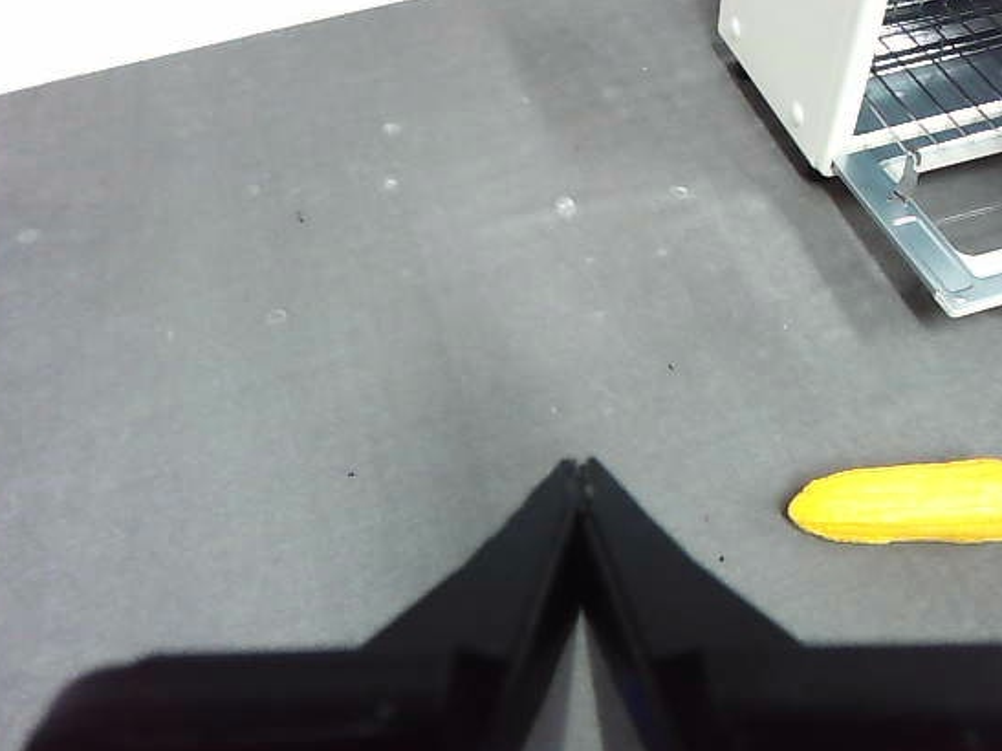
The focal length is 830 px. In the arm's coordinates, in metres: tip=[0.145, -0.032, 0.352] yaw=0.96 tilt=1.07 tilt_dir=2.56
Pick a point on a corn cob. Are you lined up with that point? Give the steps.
Corn cob: pixel (916, 502)
Going straight down, the gripper lands: below the image
Offset right in the image ≈ 0.168 m
Offset up in the image ≈ 0.161 m
Image right, in the arm's axes = (cos(yaw), sin(yaw)) = (cos(0.96), sin(0.96)) = (0.574, 0.819)
Image up, in the arm's axes = (-sin(yaw), cos(yaw)) = (-0.819, 0.574)
Move = offset right * image right + offset up * image up = 0.168 * (0.574, 0.819) + 0.161 * (-0.819, 0.574) = (-0.035, 0.230) m
Goal = tip + move = (0.145, -0.032) + (-0.035, 0.230) = (0.110, 0.198) m
Length of the move = sqrt((-0.035)^2 + 0.230^2) = 0.233 m
Lined up (within 0.02 m)? 0.233 >= 0.02, so no
